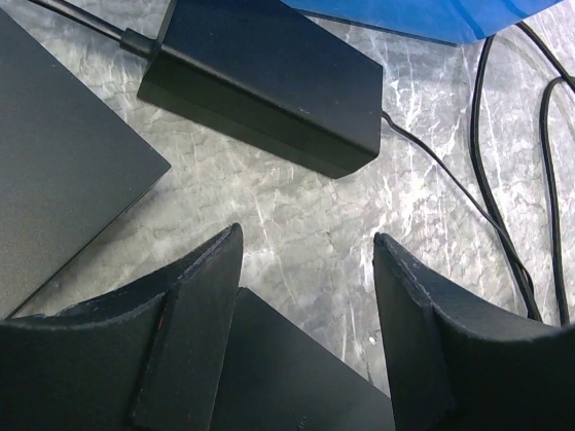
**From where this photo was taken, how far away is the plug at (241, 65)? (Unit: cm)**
15.8

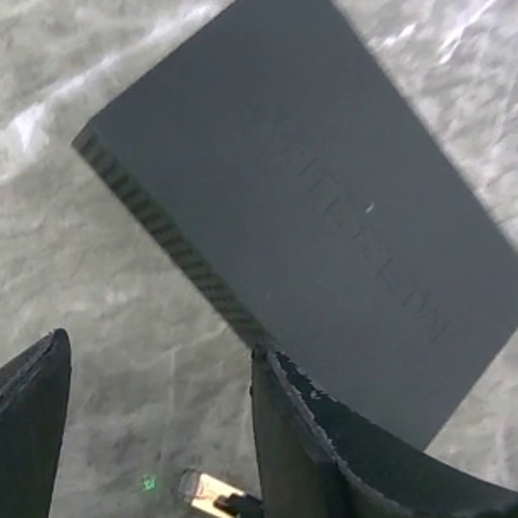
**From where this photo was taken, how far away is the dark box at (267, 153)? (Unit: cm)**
21.2

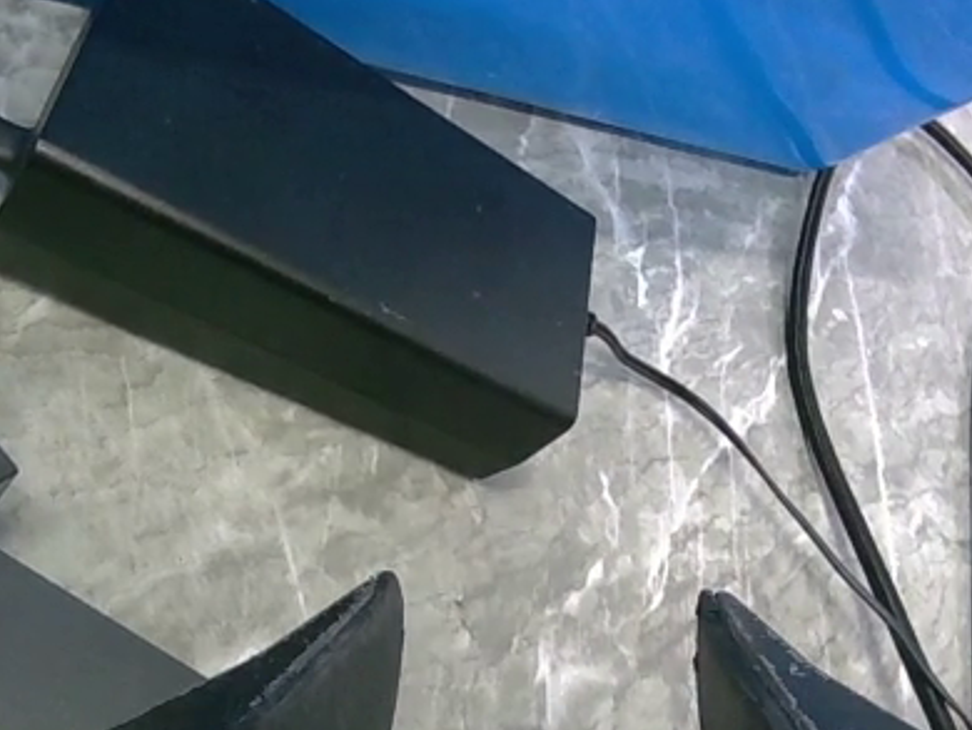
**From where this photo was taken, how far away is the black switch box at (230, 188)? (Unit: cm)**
16.0

